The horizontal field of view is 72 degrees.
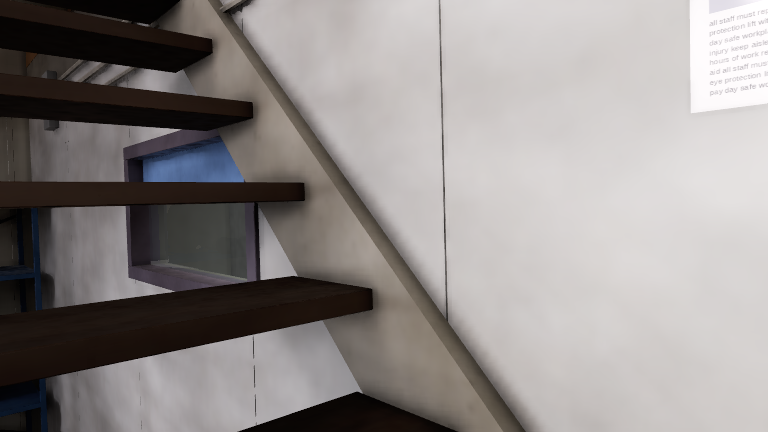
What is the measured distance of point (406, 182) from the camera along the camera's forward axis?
0.92 m

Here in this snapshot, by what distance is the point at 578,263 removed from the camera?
0.69m

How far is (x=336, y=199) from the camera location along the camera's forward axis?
3.291 ft

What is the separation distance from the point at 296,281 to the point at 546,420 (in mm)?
528

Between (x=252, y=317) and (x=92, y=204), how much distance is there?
0.31 meters

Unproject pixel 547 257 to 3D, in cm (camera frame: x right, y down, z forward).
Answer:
(22.4, 5.7, 72.0)

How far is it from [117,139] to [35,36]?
40.56 inches

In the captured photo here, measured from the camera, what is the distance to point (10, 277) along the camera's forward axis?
122.87 inches

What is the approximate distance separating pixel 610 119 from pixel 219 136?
1.09m

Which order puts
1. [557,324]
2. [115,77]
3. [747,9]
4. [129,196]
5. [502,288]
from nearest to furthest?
[747,9]
[557,324]
[502,288]
[129,196]
[115,77]

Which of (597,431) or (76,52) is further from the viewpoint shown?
(76,52)

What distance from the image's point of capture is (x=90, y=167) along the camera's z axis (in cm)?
252.7

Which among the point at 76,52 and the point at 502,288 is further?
the point at 76,52

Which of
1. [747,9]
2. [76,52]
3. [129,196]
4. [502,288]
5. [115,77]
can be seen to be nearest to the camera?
[747,9]

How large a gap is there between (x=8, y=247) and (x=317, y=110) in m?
3.61

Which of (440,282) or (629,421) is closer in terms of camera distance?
(629,421)

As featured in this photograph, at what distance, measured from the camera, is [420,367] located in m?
0.85

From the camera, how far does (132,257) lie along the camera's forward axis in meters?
2.07

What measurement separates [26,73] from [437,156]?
4021 millimetres

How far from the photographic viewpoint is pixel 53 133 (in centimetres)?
314.0

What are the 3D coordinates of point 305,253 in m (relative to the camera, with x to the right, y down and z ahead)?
(-0.163, 0.078, 1.090)

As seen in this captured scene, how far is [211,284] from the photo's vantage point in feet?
5.04

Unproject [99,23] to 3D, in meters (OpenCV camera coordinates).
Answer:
(-0.648, -0.439, 1.197)
